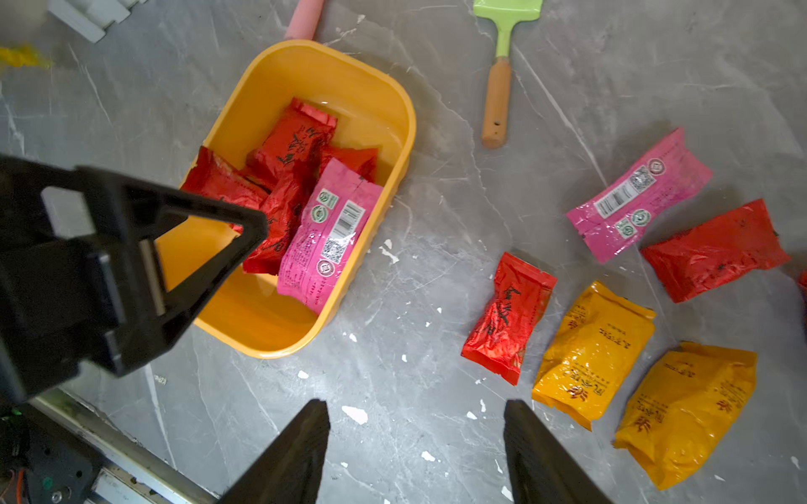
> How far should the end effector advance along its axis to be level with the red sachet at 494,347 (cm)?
approximately 12.7 centimetres
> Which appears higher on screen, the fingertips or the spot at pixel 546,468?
the fingertips
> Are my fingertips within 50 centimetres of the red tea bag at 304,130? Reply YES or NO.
YES
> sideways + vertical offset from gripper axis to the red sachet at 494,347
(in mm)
right 73 millimetres and down 92 millimetres
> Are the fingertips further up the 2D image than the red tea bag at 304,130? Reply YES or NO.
NO
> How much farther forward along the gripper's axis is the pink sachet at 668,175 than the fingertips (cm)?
approximately 19.0 centimetres
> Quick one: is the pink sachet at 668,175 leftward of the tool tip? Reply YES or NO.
NO
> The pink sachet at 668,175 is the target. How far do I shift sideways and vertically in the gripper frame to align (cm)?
right 22.5 centimetres and up 3.4 centimetres
